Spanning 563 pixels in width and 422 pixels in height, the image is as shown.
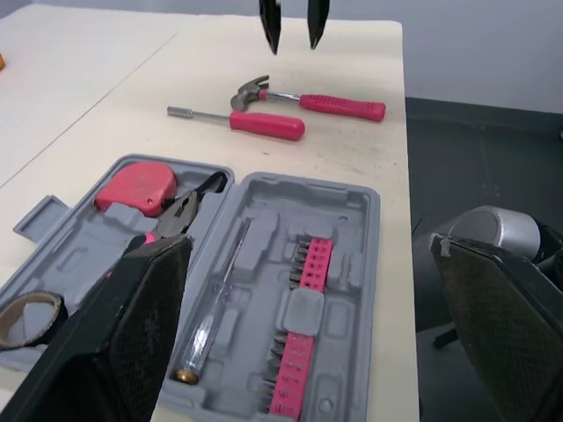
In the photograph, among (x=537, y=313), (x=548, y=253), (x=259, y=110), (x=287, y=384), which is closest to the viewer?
(x=537, y=313)

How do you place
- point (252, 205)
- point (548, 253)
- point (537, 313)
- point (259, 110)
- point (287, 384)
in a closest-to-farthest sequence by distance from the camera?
point (537, 313) < point (287, 384) < point (252, 205) < point (548, 253) < point (259, 110)

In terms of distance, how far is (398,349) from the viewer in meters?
0.219

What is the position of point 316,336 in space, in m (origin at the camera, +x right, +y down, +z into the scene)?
(0.018, 0.075, 0.210)

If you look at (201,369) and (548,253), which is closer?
(201,369)

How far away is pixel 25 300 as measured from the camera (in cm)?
23.8

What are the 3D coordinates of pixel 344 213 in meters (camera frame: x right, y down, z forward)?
(0.049, 0.001, 0.292)

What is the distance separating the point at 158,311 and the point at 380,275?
20.9 cm

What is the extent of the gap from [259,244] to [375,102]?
0.241 meters

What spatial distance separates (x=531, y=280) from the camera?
2.66 inches

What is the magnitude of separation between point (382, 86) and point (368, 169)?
0.174 metres

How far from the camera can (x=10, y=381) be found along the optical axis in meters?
0.212

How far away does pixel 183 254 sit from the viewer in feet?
0.307

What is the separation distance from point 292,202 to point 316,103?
0.546 feet

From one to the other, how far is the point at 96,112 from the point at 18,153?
0.328 ft

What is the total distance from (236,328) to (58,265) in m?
0.153

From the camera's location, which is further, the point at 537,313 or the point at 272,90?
the point at 272,90

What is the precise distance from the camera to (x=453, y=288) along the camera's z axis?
0.091 m

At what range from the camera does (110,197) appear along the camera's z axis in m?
0.298

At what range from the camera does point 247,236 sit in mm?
267

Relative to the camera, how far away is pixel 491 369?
0.075m

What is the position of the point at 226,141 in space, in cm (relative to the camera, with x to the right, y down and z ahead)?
(-6.6, -7.8, 38.3)

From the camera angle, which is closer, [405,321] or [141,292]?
[141,292]
